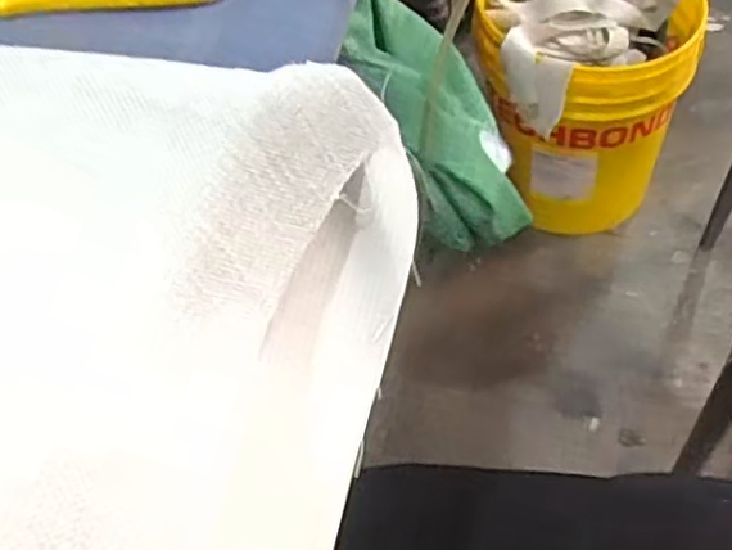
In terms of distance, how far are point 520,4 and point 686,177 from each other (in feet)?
1.433

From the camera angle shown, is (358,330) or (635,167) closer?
(358,330)

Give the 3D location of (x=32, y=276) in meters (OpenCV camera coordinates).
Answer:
(-0.109, 0.000, 0.309)

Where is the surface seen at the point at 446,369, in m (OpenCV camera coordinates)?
(0.118, 0.134, 1.225)

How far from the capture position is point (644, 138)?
1189 millimetres

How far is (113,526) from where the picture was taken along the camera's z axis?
256 millimetres

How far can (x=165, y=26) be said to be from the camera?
1.641 ft

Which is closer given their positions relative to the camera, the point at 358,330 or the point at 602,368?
the point at 358,330

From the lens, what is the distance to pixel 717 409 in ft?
2.554

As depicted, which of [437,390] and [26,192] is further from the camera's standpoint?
[437,390]

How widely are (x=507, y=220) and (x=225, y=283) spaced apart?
537 millimetres

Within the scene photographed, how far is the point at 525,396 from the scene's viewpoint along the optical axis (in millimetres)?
1207

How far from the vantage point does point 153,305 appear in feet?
0.971

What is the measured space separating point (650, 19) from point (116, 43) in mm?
935

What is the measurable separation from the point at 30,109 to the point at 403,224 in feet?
0.519

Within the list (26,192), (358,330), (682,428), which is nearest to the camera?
(26,192)

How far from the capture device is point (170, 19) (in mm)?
500

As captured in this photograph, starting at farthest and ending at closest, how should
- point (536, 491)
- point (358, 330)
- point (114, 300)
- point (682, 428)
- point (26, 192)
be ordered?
point (682, 428) → point (536, 491) → point (358, 330) → point (26, 192) → point (114, 300)

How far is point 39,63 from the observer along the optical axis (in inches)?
15.30

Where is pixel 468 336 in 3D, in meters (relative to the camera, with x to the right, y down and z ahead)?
(0.152, 0.089, 1.250)

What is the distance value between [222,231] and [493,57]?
2.965 ft

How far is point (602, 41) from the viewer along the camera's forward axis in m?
1.145

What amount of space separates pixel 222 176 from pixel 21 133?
0.081m
